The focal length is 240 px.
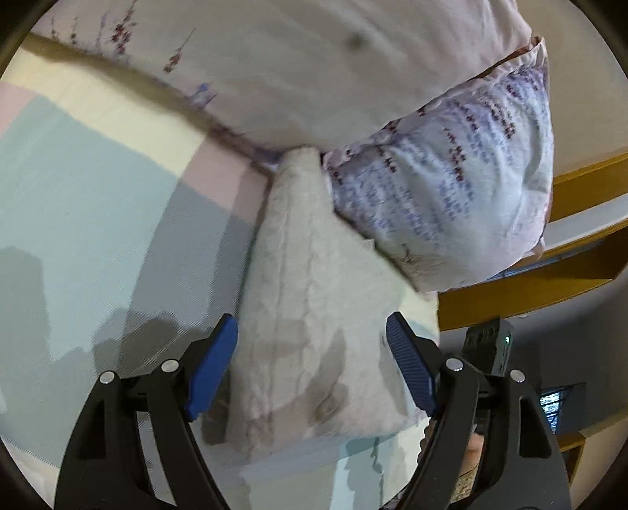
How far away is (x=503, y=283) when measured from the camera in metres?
1.677

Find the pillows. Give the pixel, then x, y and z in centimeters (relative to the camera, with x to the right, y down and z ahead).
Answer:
[451,188], at (17.3, -8.6, 25.8)

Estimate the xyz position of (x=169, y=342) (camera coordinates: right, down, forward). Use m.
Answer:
(-0.093, 0.055, 0.131)

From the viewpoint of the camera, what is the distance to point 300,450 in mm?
186

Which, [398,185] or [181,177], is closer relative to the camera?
[181,177]

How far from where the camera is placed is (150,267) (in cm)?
13.2

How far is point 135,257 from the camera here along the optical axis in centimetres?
12.5

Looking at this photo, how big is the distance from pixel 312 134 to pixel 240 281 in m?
0.143

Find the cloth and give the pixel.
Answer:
[314, 305]

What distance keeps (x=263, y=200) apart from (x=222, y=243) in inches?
2.75

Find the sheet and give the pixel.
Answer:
(78,188)

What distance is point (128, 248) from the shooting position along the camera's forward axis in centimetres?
12.2

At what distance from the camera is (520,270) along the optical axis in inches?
61.92

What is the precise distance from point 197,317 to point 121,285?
58 millimetres

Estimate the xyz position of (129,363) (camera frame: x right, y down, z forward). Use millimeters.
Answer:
(-112, 64, 107)

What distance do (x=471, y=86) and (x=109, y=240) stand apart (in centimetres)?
34.7

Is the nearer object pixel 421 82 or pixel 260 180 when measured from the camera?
pixel 421 82

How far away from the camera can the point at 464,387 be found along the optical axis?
0.191ft

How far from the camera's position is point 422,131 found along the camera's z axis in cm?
23.2
